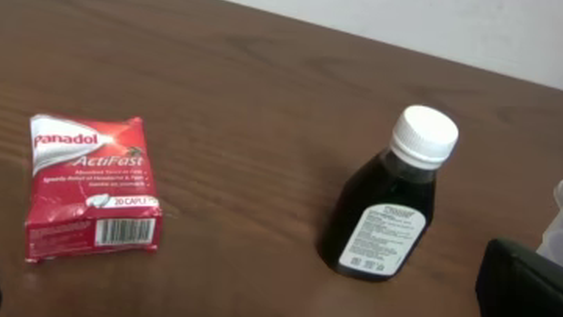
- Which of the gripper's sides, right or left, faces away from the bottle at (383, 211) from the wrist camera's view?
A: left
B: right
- A
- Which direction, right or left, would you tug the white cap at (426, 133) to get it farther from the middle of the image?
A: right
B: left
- A
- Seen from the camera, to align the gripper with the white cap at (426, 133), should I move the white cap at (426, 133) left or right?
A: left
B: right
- A
